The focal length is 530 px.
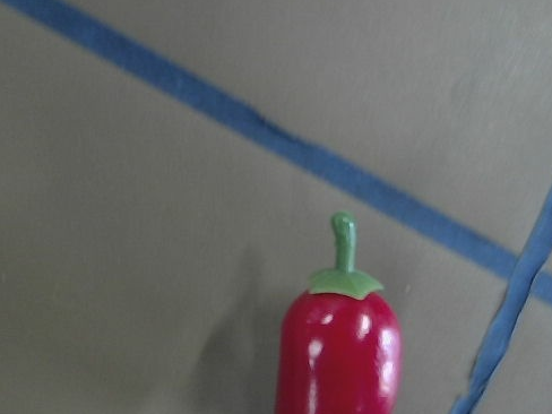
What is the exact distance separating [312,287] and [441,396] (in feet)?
0.25

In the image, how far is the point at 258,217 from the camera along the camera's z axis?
0.569 ft

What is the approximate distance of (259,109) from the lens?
0.17 meters

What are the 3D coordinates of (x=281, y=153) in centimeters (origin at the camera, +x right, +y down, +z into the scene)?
(0.2, -1.8, 17.5)

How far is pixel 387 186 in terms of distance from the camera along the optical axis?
0.590 ft

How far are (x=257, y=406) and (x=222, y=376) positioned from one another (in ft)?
0.05

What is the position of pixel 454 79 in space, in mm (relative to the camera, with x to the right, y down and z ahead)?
(63, -45, 185)

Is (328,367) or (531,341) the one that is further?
(531,341)

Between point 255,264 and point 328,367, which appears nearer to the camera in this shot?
point 328,367

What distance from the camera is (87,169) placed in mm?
167

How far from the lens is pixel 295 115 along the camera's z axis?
17.6 centimetres

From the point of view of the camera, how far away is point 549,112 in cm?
18.9

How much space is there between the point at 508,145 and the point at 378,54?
0.186 ft

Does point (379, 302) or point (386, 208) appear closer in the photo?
point (379, 302)

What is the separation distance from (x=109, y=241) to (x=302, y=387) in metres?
0.08

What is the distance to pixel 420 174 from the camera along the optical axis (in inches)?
7.15

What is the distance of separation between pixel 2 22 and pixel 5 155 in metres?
0.04

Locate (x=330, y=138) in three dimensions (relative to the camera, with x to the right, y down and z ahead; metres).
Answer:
(0.019, -0.023, 0.178)

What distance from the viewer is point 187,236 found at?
0.17 meters

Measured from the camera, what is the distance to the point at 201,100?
17.2cm
